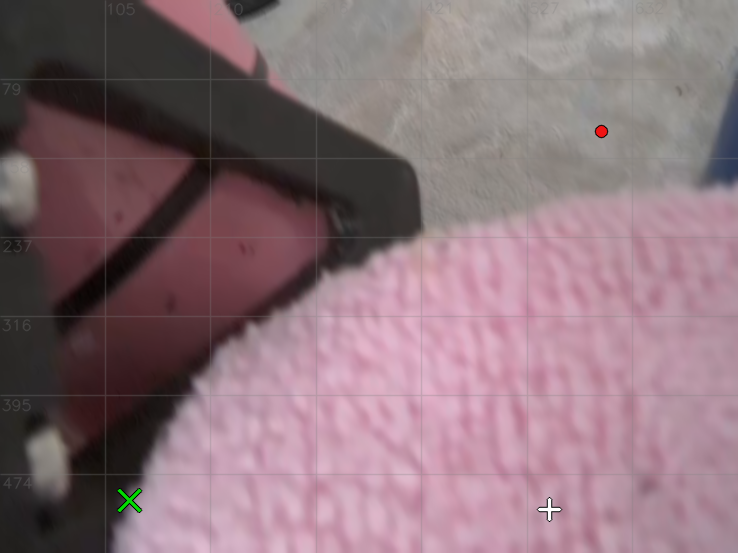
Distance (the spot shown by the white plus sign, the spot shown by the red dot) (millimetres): 360
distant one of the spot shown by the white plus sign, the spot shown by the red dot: spot shown by the red dot
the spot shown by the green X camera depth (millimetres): 63
